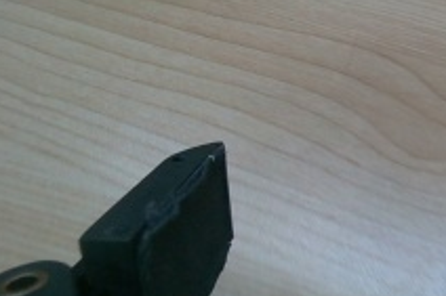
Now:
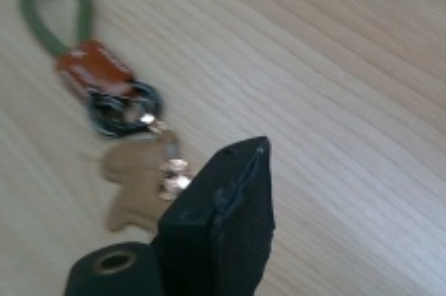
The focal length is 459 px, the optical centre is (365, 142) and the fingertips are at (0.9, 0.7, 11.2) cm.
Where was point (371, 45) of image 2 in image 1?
[189, 12]
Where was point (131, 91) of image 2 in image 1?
out of view
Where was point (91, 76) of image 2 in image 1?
out of view
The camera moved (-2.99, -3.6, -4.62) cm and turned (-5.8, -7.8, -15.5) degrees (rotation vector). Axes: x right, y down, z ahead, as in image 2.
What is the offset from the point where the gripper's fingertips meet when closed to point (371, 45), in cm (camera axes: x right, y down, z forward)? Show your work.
In image 1: (189, 12)
Lens distortion: small
Corrected for the turn = (189, 12) rotated by (5.8, 7.8, 15.5) degrees = (298, -68)
Disparity in y = -68 − 45 = -113 px
Pixels from centre = -68 − 142 = -210 px
Depth = (focal length × move down − pixels from centre × move ahead) / disparity = (459 × (-3.6) − (-210) × (-4.62)) / (-113) = (-1652.4 − 970.2) / (-113) = -2622.6 / (-113) = 23.2 cm
Right of the camera = (x − centre x) × depth / focal length = (371 − 365) × 23.2 / 459 = 0.3 cm
Down from the camera = (y − centre y) × depth / focal length = (45 − 142) × 23.2 / 459 = -4.9 cm
From the fingertips = (right, down, depth) − fingertips = (0.3, -4.9, 23.2) − (0.9, 0.7, 11.2) = (-0.6, -5.6, 12.0) cm
Between the fingers? no
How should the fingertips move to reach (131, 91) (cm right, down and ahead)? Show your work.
In image 1: out of view, so can't triangulate
Estimated depth ≈ 21.3 cm
Right of the camera = (x − centre x) × depth / focal length = (131 − 365) × 21.3 / 459 = -10.9 cm
Down from the camera = (y − centre y) × depth / focal length = (91 − 142) × 21.3 / 459 = -2.4 cm
From the fingertips = (right, down, depth) − fingertips = (-10.9, -2.4, 21.3) − (0.9, 0.7, 11.2) = (-11.8, -3.1, 10.1) cm
Between the fingers? no
